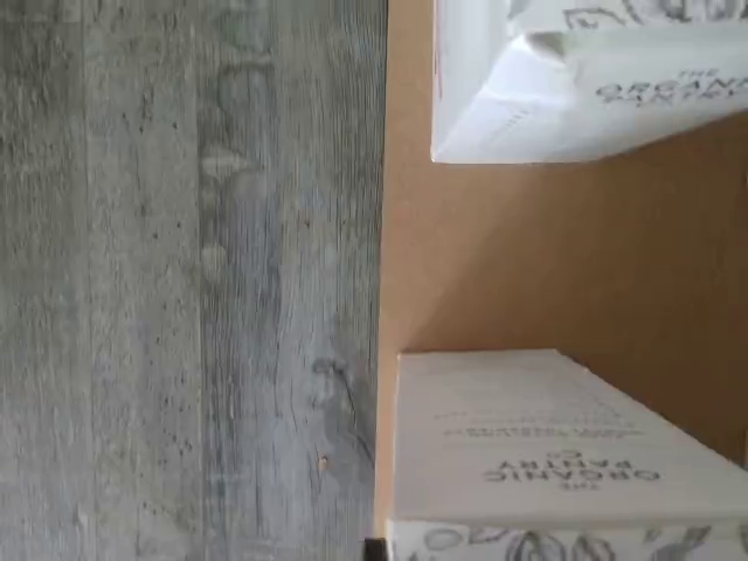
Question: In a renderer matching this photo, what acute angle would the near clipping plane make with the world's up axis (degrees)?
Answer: 86 deg.

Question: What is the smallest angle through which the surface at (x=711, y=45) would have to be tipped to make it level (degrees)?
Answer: 76 deg.

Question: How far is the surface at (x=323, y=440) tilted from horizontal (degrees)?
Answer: 0 deg.

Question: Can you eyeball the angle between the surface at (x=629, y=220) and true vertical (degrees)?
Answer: 88 deg.

